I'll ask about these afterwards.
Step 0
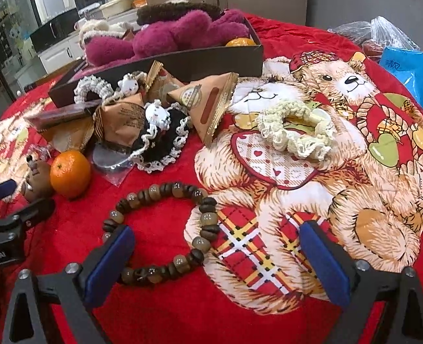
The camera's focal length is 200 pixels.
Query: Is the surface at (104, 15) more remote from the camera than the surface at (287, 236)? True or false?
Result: true
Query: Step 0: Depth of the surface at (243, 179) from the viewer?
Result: approximately 13.1 centimeters
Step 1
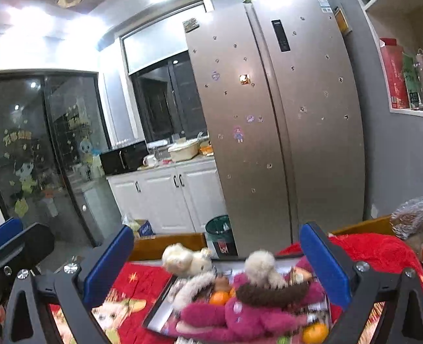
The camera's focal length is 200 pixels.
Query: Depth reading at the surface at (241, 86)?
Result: approximately 99.5 centimeters
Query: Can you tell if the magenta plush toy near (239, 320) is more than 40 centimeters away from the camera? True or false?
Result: false
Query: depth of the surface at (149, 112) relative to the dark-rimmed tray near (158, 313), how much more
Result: approximately 185.8 centimeters
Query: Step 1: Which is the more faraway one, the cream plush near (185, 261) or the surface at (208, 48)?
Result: the surface at (208, 48)
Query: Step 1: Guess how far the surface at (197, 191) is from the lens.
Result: approximately 173.7 centimeters
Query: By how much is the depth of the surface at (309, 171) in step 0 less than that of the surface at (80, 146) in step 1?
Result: 167.2 centimeters
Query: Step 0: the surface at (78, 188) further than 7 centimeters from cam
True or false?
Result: true
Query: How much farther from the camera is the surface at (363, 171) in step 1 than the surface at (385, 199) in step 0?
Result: 82.8 centimeters
